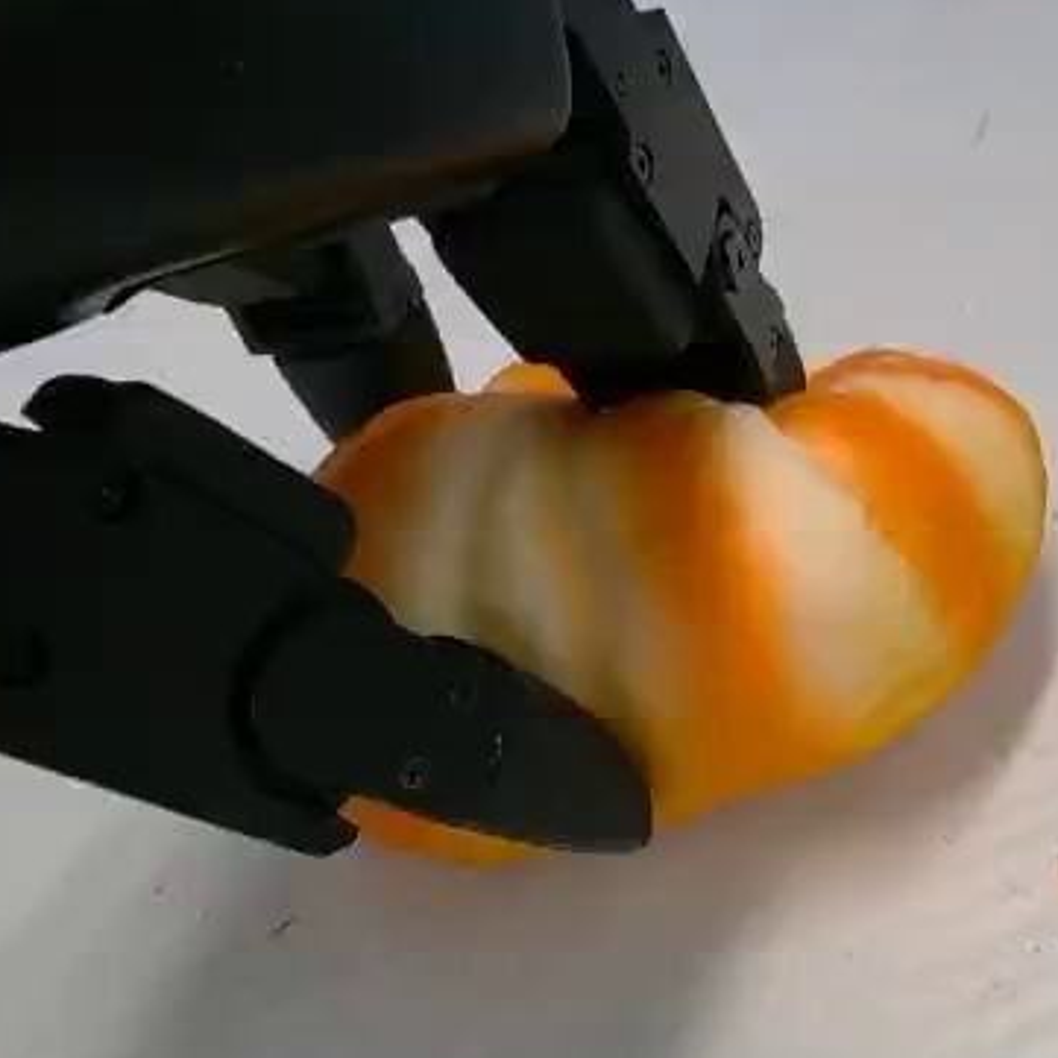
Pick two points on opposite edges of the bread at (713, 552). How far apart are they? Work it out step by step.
Actual span ≈ 5.0 cm
Opposite edges: (660, 400), (793, 782)
Span in the image = √((793 - 660)² + (782 - 400)²) = 404 px
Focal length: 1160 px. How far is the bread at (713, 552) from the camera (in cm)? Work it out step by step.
Depth = focal length × actual span / span in the image = 1160 × 5.0 / 404 = 14.4 cm
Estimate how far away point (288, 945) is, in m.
0.161
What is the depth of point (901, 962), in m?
0.138
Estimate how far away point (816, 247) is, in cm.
28.4
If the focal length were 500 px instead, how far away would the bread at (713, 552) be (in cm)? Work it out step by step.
Depth = focal length × actual span / span in the image = 500 × 5.0 / 404 = 6.2 cm
